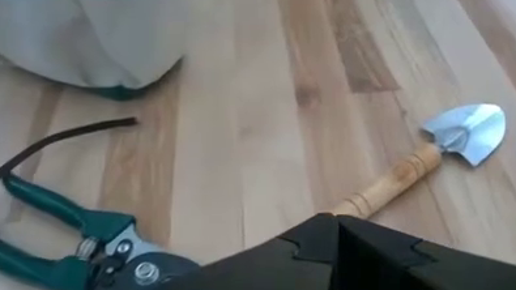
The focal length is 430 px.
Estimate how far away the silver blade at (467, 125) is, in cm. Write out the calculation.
Physical size ≈ 4.2 cm
Opposite edges: (452, 110), (493, 151)
Size in the image = √((493 - 452)² + (151 - 110)²) = 58 px
Depth = focal length · physical size / size in the image = 430 · 4.2 / 58 = 31.1 cm
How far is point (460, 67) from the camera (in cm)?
34.9
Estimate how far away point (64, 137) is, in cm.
28.4
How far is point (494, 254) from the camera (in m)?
0.244
